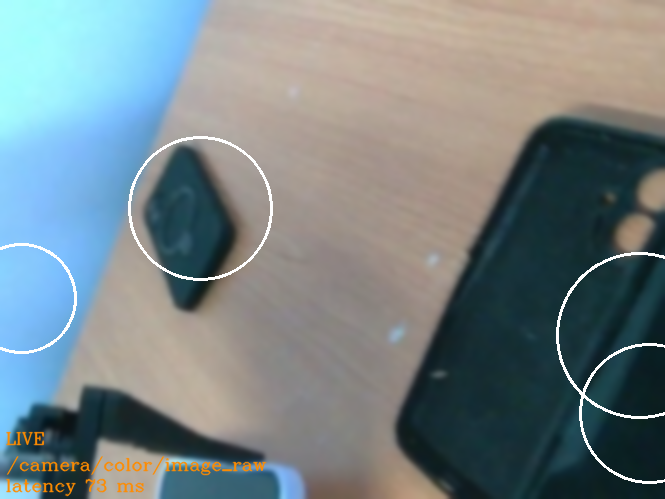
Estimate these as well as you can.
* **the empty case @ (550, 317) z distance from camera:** 266 millimetres
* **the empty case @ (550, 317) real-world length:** 152 millimetres
